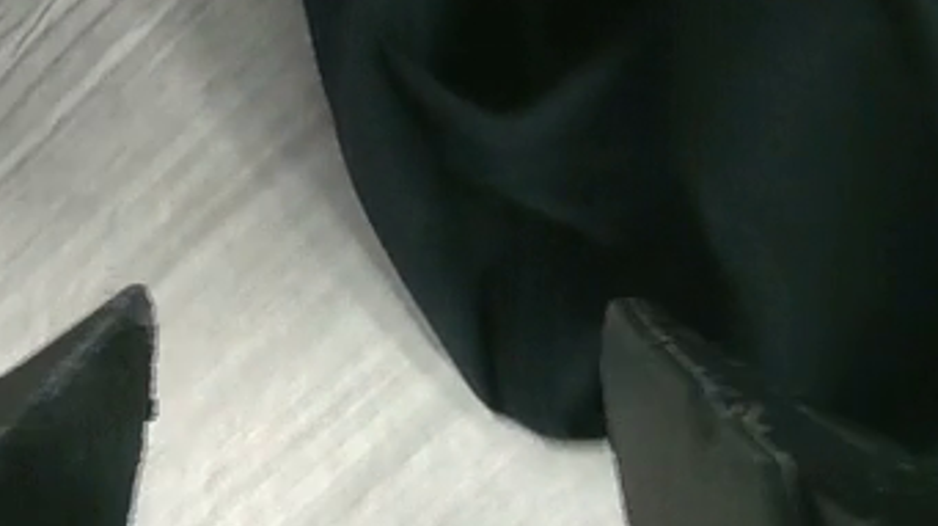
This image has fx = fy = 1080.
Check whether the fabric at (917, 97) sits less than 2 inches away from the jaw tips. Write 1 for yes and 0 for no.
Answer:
0
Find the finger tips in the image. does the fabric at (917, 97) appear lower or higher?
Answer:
higher
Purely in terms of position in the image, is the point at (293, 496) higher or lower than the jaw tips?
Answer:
lower
